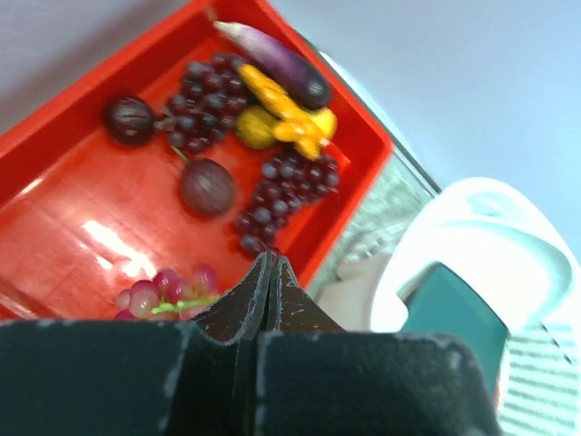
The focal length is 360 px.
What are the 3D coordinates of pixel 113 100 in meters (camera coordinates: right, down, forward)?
(-0.178, -0.121, 0.356)

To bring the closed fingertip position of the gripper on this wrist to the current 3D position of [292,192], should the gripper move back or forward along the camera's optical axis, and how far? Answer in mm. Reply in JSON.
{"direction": "forward", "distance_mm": 276}

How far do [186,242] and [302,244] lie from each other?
13.7cm

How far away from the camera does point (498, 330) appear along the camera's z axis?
495 mm

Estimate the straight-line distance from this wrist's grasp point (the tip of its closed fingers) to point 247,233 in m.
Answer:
0.26

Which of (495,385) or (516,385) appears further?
(516,385)

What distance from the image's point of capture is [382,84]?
0.51 meters

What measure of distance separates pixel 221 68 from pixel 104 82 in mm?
131

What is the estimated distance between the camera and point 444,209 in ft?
1.27

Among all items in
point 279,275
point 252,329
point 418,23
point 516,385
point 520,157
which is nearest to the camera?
point 252,329

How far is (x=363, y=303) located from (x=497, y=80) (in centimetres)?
30.3

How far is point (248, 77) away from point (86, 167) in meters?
0.20

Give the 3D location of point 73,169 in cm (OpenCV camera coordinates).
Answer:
(-22.3, -5.3, 36.5)

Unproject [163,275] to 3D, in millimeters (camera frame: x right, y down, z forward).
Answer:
(-134, 59, 378)

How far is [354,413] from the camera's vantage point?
0.03 metres

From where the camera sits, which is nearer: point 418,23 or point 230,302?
point 230,302

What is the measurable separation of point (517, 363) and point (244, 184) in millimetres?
526

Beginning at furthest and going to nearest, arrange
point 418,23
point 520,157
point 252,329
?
point 520,157 > point 418,23 > point 252,329

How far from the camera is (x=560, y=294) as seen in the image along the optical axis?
1.661 ft

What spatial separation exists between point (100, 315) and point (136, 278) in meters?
0.05

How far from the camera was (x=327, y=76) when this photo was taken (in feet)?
1.47

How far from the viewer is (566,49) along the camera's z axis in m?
0.35

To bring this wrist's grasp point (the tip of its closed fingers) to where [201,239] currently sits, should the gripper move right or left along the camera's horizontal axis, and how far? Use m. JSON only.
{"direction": "left", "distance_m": 0.096}

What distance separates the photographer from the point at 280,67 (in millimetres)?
420

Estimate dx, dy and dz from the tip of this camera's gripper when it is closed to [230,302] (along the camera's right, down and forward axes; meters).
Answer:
(-0.010, 0.004, -0.056)

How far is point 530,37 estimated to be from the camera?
0.36 metres

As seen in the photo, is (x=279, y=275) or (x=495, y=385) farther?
(x=495, y=385)
